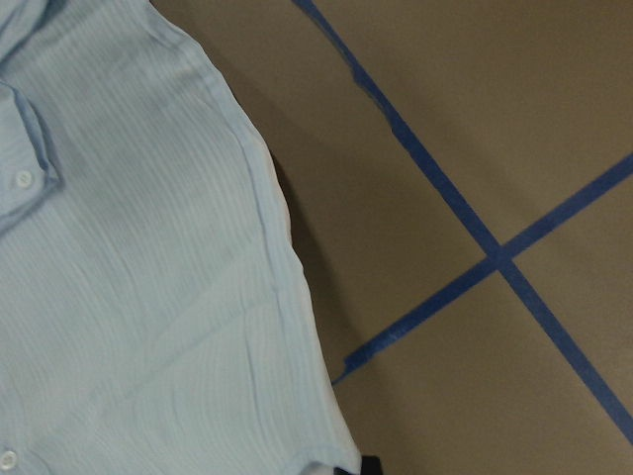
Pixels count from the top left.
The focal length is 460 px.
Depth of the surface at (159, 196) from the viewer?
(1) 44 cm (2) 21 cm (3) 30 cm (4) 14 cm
(3)
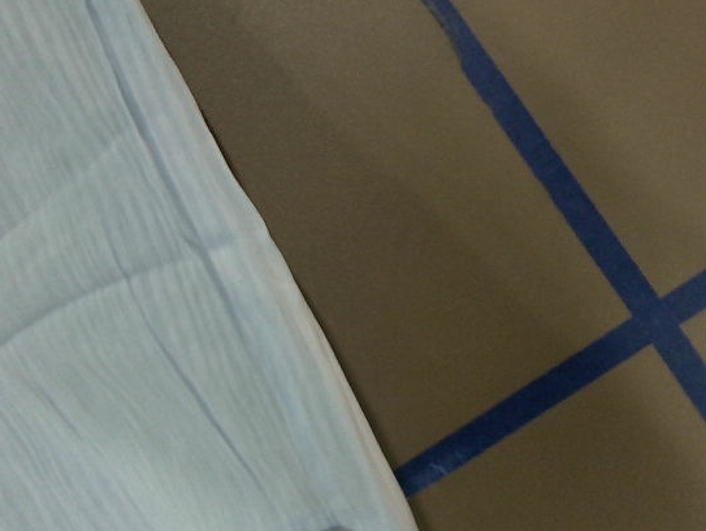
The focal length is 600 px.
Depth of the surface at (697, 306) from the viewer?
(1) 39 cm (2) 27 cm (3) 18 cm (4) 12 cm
(3)
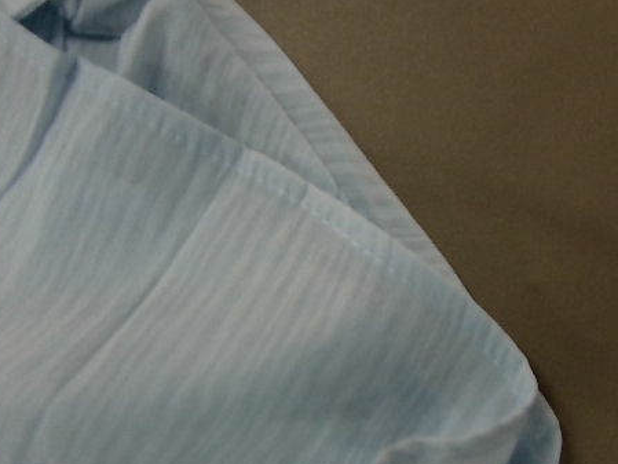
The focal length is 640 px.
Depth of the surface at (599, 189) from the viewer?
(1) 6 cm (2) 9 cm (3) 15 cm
(3)
